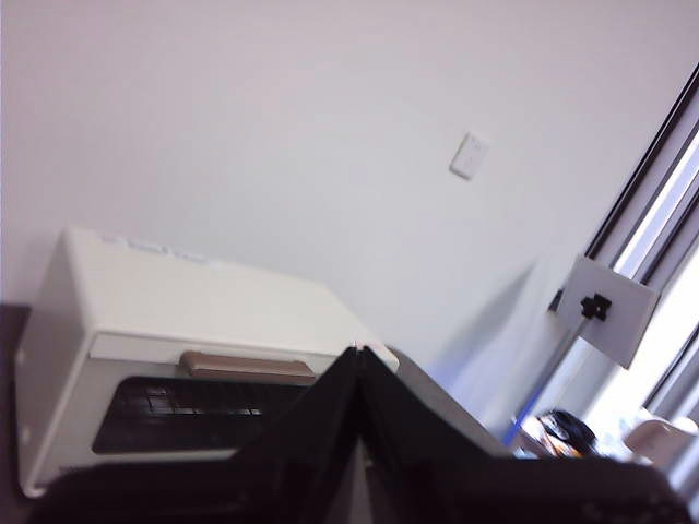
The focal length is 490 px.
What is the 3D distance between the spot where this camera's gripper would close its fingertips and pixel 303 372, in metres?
0.404

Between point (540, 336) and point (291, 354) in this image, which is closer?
point (291, 354)

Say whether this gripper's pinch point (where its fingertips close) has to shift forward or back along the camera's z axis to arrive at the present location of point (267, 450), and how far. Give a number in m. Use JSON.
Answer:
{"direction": "back", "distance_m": 0.042}

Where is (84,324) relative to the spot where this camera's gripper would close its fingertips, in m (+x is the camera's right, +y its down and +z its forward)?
(-0.222, 0.021, 0.281)

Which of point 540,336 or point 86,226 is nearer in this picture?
point 86,226

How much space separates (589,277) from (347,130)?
0.829 m

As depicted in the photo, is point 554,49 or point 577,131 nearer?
point 554,49

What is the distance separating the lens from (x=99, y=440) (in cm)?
44.1

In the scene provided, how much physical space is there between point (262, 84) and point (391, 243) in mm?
445

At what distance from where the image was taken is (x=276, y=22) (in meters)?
0.726

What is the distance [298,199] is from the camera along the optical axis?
0.885 metres

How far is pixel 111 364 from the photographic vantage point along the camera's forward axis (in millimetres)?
411

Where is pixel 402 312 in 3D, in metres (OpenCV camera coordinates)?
(0.109, 0.122, 1.198)

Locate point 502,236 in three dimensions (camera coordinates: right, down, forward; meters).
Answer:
(0.373, -0.067, 1.273)

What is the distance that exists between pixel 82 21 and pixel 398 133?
1.750 ft

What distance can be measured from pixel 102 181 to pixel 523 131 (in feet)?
2.850

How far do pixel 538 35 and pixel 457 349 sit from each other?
81.9 cm

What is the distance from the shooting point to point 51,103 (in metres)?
0.617

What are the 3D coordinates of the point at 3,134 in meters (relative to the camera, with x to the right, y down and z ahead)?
(-0.430, -0.156, 0.604)

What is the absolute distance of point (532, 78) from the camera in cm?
106.0

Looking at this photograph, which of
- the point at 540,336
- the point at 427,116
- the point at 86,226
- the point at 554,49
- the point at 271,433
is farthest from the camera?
the point at 540,336

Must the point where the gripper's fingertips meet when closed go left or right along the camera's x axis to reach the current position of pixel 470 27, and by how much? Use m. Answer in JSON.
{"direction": "right", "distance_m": 0.206}

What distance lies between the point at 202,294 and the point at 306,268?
17.25 inches

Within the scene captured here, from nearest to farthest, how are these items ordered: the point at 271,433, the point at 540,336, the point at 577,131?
the point at 271,433 < the point at 577,131 < the point at 540,336

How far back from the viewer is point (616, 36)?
113.8 centimetres

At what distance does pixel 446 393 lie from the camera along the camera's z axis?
3.674ft

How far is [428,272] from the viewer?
117.8cm
